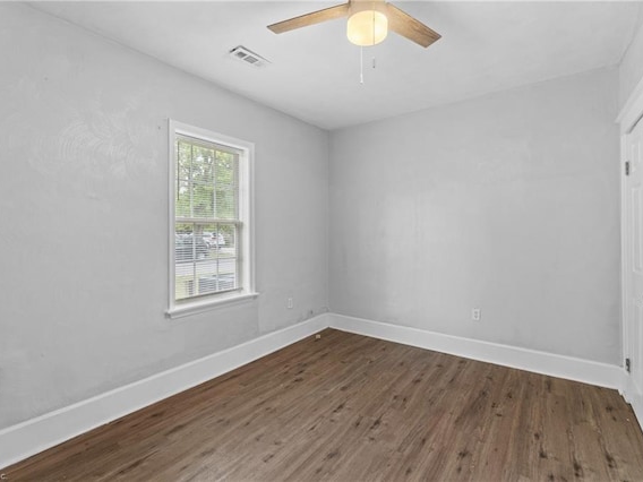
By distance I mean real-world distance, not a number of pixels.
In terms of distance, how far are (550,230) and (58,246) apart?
13.1 feet

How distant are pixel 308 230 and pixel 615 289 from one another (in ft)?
10.4

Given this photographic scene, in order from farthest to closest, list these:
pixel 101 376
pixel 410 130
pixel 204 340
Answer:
pixel 410 130, pixel 204 340, pixel 101 376

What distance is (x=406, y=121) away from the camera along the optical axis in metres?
4.01

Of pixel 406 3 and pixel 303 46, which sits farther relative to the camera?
pixel 303 46

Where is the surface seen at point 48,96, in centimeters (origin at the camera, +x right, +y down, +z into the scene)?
(-177, -94, 222)

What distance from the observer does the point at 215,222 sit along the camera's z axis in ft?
11.0

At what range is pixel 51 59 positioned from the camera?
2237 millimetres

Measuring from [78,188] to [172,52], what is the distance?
4.17 ft

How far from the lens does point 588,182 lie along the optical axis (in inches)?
116

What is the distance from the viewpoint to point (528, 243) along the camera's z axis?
10.6 feet

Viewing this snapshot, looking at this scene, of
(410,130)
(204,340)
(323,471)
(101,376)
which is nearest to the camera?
(323,471)

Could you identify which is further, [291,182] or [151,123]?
[291,182]

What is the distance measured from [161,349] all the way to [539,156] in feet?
12.6

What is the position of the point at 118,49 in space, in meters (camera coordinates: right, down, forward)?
(-1.52, -1.44, 2.56)

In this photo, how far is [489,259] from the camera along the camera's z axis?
345cm

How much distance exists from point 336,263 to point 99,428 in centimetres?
305

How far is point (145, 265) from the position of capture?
8.97 feet

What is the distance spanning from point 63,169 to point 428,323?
12.0 ft

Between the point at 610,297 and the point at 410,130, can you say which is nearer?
the point at 610,297

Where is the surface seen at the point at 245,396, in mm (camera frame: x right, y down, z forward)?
(-633, 1292, 2805)

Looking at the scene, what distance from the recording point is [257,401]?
107 inches

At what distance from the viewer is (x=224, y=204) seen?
347 centimetres
